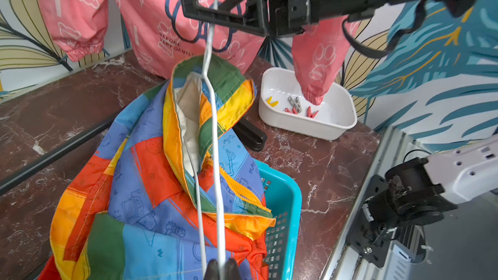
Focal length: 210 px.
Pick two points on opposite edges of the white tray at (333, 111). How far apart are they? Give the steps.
Actual size ≈ 25.2 cm
Edges: (260, 92), (356, 117)
Size in pixels = √((356 - 260)² + (117 - 92)²) = 99 px
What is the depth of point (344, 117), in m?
0.558
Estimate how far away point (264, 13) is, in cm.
15.0
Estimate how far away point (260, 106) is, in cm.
52.6
